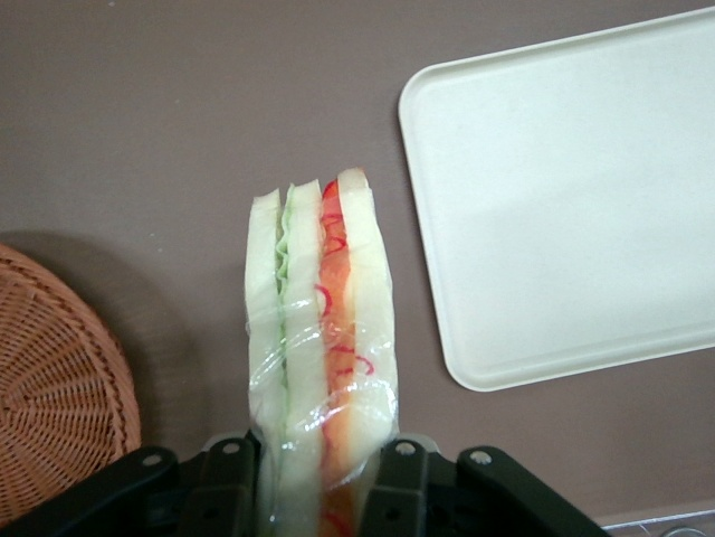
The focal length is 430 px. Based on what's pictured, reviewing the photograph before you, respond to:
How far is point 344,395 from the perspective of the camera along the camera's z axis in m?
0.123

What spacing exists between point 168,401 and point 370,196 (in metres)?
0.302

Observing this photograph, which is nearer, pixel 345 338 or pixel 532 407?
pixel 345 338

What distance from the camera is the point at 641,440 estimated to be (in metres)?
0.377

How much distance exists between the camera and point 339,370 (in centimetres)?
12.7

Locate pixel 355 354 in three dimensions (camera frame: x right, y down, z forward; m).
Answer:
(-0.001, 0.024, 0.130)

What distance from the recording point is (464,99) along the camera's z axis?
1.134ft

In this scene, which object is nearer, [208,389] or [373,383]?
[373,383]

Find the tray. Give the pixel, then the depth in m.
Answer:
(560, 201), 0.355 m

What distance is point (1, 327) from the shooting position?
1.139ft

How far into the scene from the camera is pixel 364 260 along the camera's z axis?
0.147 m

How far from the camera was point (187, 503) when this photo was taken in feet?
0.290

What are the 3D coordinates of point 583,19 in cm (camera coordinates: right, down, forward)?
(17.7, -20.2, 34.1)

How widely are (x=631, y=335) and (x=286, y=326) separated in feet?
1.130

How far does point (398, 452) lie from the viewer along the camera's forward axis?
116 millimetres

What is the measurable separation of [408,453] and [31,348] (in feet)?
1.193

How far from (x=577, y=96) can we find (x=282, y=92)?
23.7 centimetres

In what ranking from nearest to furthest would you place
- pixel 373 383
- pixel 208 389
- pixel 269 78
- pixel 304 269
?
pixel 373 383
pixel 304 269
pixel 269 78
pixel 208 389
